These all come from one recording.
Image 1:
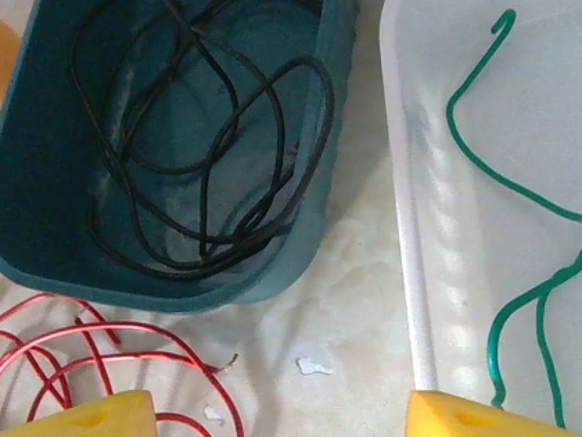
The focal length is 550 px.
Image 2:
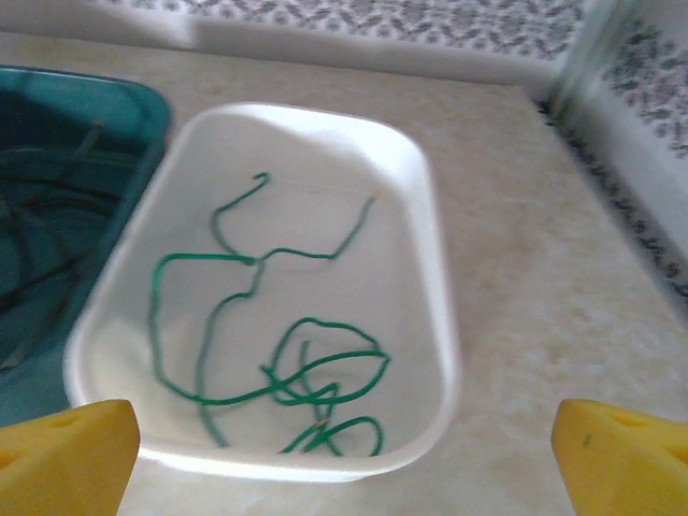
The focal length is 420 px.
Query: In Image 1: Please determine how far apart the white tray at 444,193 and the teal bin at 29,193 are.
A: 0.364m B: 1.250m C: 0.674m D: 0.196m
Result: D: 0.196m
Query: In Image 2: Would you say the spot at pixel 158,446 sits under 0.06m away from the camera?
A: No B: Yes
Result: A: No
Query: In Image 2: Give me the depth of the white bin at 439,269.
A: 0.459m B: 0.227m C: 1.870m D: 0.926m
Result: B: 0.227m
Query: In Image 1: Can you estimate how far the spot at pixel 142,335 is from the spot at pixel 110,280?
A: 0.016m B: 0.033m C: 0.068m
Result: B: 0.033m
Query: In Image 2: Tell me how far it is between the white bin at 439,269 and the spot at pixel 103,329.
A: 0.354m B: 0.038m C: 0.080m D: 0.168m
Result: D: 0.168m
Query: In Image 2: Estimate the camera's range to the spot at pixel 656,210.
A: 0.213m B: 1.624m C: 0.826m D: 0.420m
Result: D: 0.420m
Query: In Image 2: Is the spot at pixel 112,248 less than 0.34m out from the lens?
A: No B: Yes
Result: B: Yes
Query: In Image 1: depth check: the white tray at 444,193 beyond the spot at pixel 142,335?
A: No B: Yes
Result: A: No
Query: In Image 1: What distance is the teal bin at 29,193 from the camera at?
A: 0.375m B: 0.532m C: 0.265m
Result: C: 0.265m
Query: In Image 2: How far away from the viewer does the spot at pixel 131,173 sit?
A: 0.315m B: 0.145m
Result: A: 0.315m
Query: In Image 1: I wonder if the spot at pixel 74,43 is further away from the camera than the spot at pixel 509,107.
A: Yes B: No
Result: A: Yes
